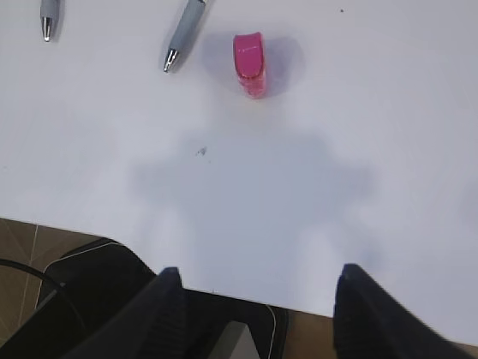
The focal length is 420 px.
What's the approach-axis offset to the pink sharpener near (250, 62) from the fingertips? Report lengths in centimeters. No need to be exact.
17 centimeters.

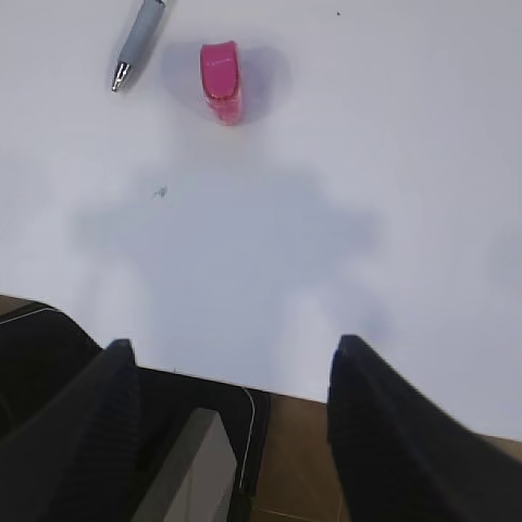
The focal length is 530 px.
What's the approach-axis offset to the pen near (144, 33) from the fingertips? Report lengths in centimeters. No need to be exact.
22 centimeters.

